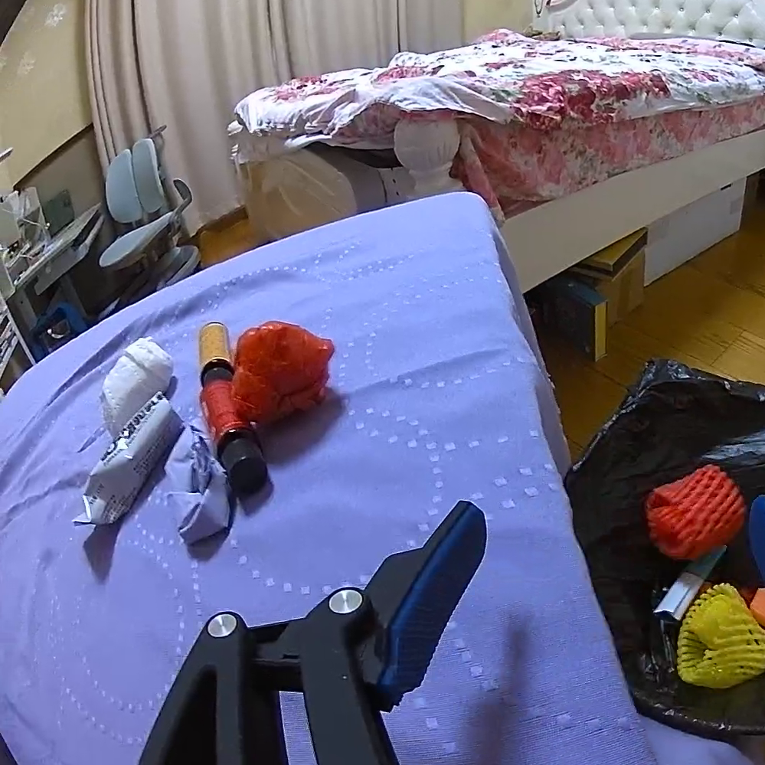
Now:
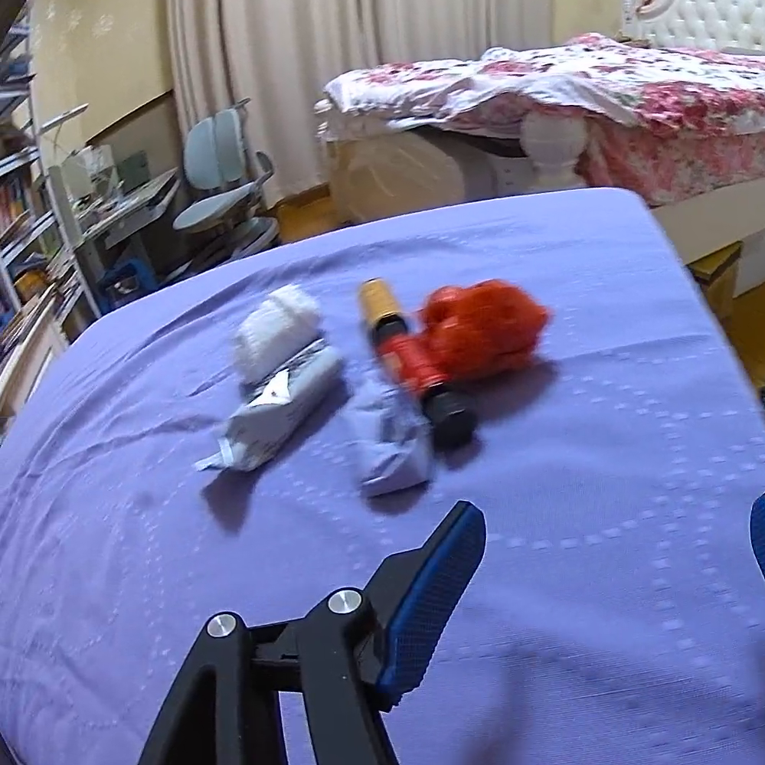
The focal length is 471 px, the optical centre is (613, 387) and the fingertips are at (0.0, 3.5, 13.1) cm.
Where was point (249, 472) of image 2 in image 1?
[111, 525]
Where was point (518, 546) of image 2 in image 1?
[288, 591]
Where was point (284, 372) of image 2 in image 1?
[128, 428]
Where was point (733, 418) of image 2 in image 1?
[505, 446]
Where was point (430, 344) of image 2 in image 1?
[231, 390]
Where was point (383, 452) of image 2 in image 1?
[190, 503]
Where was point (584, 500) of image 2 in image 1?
[343, 545]
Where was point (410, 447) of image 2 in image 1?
[205, 497]
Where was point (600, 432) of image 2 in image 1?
[370, 470]
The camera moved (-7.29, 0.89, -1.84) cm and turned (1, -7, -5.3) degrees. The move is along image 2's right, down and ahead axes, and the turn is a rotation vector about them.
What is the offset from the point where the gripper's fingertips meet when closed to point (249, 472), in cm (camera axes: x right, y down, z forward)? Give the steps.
Match in image 1: (111, 525)
Lens distortion: too large to triangulate
Estimated depth: about 17.8 cm
Right of the camera: about -17.9 cm
Down from the camera: about 4.2 cm
From the fingertips = (right, down, depth) - fingertips = (-17.9, 4.2, 17.8) - (0.0, 3.5, 13.1) = (-17.9, 0.7, 4.7) cm
Is that point where the fingertips would close? no
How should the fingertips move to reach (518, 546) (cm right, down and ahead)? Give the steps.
Match in image 1: (288, 591)
Lens distortion: too large to triangulate
Estimated depth: about 15.7 cm
Right of the camera: about -3.3 cm
Down from the camera: about 5.6 cm
From the fingertips = (right, down, depth) - fingertips = (-3.3, 5.6, 15.7) - (0.0, 3.5, 13.1) = (-3.3, 2.1, 2.6) cm
Is that point where the fingertips would close? no
